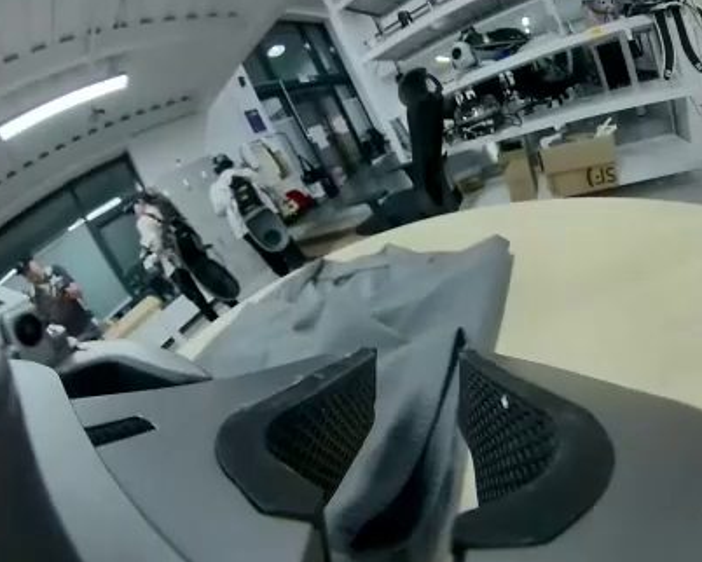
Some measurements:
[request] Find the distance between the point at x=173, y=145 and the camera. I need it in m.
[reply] 3.30 m
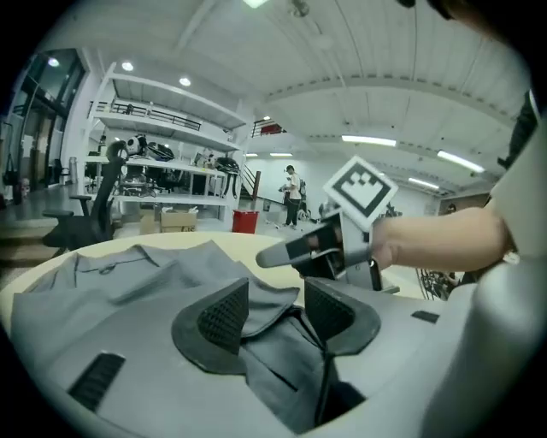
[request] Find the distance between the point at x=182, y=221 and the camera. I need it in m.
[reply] 1.28 m
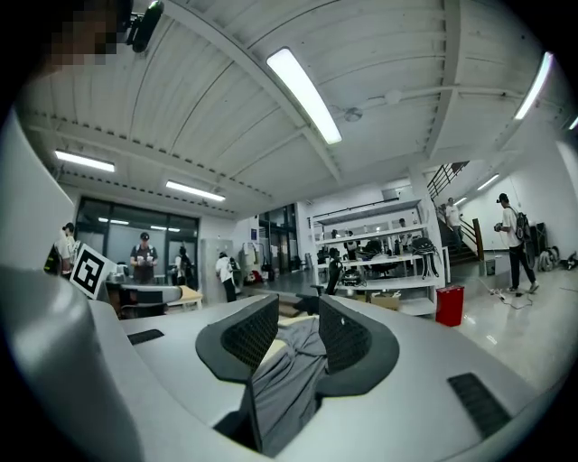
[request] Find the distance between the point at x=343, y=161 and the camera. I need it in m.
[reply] 2.37 m
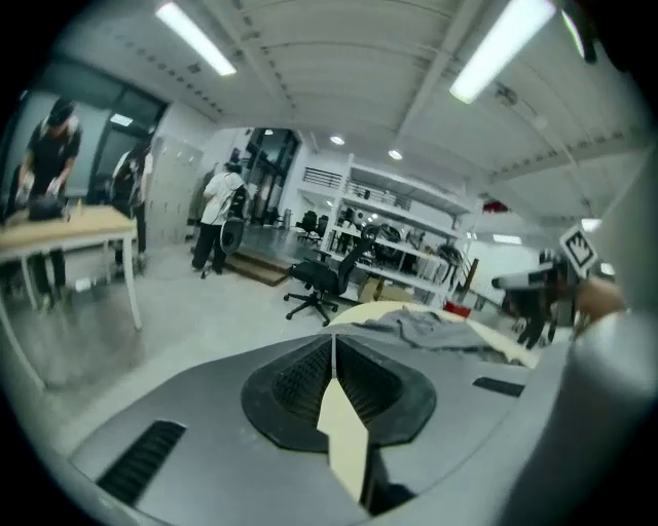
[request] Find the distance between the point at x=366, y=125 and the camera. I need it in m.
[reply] 2.02 m
